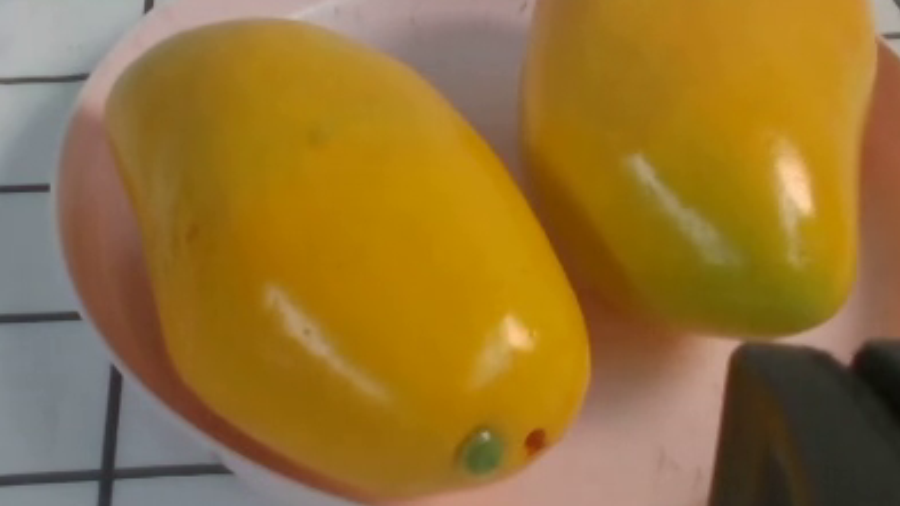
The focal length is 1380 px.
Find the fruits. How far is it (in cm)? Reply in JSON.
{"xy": [342, 250], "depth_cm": 21.5}
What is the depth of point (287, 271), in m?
0.214
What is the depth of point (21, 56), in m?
0.354
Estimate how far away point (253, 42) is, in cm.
25.5
